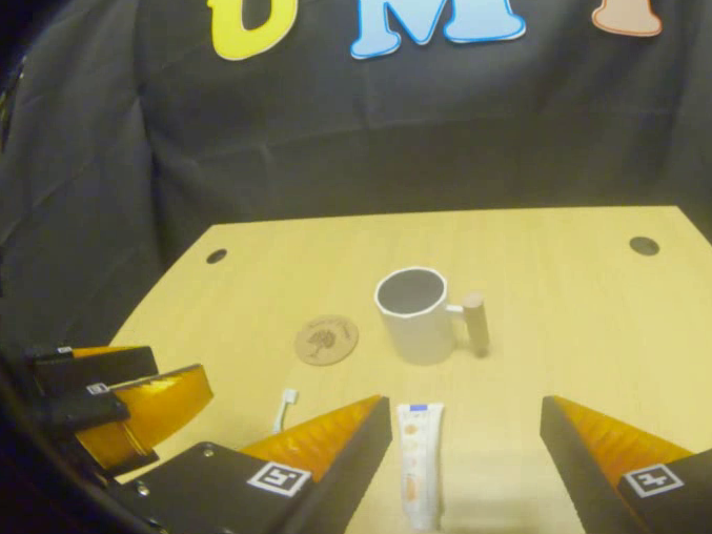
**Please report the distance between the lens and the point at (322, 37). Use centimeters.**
58.4 cm.

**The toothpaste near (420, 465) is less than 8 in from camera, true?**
No.

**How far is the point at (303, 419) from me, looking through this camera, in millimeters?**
348 mm.

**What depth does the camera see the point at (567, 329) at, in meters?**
0.339 m.

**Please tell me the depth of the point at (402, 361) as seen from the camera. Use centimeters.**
38.2 cm.

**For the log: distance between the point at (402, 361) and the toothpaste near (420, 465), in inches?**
5.6 in.

